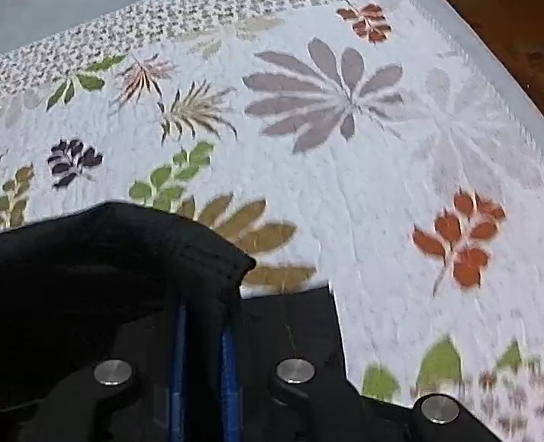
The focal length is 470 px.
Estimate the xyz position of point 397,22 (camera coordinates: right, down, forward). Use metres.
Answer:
(0.171, -0.252, 0.562)

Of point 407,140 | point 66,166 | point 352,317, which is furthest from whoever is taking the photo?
point 66,166

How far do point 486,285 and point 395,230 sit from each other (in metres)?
0.087

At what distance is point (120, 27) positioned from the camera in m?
0.712

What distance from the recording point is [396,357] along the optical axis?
30.2 cm

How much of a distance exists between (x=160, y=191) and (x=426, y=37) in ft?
1.220

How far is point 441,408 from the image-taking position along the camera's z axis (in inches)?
2.92

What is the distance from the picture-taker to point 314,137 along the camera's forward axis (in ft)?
1.482

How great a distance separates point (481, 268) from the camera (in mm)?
334

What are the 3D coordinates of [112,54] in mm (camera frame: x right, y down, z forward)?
(-242, -255, 659)

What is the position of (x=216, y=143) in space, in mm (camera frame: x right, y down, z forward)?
(-57, -79, 474)

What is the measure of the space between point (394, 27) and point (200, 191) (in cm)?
33.8

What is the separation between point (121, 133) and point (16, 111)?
249 mm

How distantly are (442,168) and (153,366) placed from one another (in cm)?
36.8

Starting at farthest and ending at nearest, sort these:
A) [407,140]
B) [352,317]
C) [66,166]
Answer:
[66,166] → [407,140] → [352,317]

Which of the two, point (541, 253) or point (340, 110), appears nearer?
point (541, 253)

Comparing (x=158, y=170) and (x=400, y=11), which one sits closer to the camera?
(x=158, y=170)

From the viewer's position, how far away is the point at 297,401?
3.04 inches

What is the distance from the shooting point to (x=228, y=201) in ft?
1.381

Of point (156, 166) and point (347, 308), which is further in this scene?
point (156, 166)

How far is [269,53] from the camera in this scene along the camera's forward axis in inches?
22.12

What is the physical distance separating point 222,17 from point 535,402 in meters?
0.624

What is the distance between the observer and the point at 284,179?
1.394 feet
